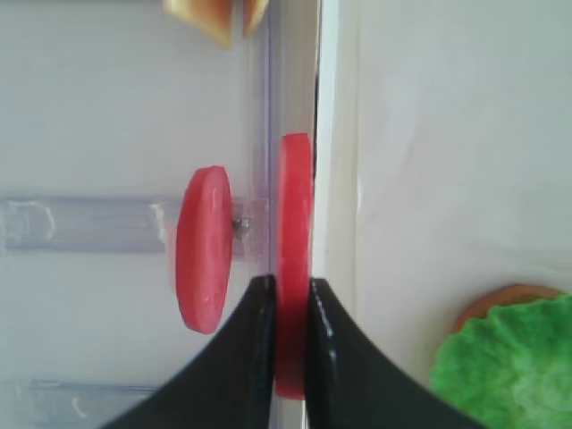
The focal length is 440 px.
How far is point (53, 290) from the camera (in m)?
0.280
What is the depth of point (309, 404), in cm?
10.1
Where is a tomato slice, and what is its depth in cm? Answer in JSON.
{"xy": [293, 223], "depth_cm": 10.3}
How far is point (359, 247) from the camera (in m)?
0.260
